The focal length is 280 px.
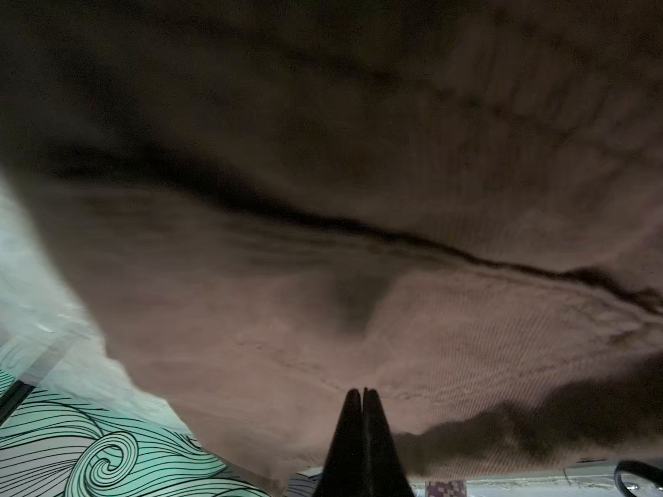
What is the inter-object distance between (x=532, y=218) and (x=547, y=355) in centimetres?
5.6

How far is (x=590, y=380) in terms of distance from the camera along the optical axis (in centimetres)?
8.5

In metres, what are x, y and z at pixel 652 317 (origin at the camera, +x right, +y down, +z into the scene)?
(0.080, 0.016, 0.062)

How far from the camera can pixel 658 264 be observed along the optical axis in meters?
0.055

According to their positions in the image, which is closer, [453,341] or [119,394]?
[453,341]

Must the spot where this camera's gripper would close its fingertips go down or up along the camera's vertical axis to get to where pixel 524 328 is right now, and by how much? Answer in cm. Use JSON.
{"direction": "up", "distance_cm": 2.6}

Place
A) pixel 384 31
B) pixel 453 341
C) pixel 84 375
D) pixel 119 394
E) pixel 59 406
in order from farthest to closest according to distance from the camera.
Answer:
pixel 59 406 > pixel 119 394 > pixel 84 375 > pixel 453 341 > pixel 384 31

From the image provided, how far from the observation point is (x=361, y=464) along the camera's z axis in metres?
0.071

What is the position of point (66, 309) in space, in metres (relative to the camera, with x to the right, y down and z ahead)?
(-0.206, 0.045, 0.243)

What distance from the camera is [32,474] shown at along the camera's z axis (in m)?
0.693

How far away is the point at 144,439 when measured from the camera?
76.1 centimetres

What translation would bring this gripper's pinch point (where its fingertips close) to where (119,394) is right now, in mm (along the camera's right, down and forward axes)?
(-371, 186, 429)

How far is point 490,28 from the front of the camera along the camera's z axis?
41 millimetres

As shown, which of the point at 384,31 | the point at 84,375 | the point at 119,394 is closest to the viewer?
the point at 384,31

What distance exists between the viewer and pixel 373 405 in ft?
0.285

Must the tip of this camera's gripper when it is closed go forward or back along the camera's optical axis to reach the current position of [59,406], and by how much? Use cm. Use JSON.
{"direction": "forward", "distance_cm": 66.9}

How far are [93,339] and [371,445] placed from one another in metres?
0.325

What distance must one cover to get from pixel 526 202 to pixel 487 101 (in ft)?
0.077

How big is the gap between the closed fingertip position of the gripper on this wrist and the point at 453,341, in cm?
4.1

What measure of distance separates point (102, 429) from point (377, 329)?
3.115ft

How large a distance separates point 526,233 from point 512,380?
75 mm

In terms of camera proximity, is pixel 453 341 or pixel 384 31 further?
pixel 453 341

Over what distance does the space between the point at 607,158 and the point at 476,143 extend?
0.075ft

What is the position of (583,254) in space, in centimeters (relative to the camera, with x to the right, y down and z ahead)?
(5.9, 0.1, 5.9)

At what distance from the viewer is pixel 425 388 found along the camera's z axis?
13.4 cm

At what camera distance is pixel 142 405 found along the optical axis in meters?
0.543

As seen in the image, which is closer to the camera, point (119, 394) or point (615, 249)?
point (615, 249)
